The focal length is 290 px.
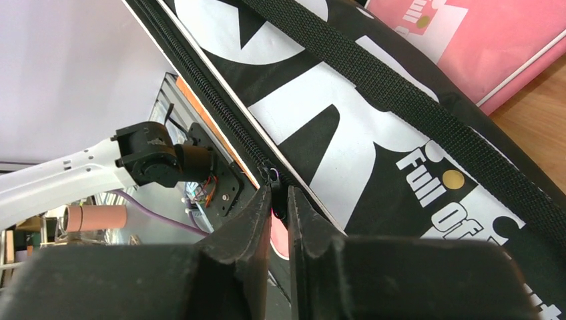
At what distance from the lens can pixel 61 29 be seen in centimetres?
53.0

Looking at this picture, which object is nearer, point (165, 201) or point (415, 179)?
point (415, 179)

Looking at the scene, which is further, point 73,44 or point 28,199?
point 73,44

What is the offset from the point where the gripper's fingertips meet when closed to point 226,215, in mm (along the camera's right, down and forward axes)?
(-81, 76, 319)

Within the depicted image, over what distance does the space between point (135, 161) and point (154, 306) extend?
397mm

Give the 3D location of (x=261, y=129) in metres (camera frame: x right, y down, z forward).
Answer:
(-0.011, -0.016, 0.164)

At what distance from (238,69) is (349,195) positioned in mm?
100

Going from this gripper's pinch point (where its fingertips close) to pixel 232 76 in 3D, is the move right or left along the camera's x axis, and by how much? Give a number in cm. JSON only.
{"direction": "left", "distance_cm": 2.3}

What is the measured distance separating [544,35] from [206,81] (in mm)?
233

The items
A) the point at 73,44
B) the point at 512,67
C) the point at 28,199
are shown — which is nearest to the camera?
the point at 512,67

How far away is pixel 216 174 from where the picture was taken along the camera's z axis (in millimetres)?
487

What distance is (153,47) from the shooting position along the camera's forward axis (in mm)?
632

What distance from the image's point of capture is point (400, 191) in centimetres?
16.8

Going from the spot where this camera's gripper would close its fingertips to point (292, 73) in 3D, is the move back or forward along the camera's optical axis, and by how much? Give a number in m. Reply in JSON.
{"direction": "forward", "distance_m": 0.028}

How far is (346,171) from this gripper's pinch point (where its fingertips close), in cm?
5.0

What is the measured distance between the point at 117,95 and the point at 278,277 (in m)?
0.554

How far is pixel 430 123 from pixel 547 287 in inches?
4.14

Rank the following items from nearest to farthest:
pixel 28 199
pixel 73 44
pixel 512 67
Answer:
pixel 512 67
pixel 28 199
pixel 73 44

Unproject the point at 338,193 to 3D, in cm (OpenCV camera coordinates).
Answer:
(3.4, 2.0, 16.6)

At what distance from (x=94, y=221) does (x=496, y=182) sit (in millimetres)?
831

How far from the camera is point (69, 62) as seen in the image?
1.862ft

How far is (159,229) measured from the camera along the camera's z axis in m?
0.639

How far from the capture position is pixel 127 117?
70.0 cm

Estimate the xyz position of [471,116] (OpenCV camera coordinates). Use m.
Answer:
(0.113, -0.025, 0.167)

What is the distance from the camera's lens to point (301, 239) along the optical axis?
0.080 meters

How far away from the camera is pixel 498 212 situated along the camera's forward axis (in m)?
0.160

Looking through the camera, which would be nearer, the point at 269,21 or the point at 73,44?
the point at 269,21
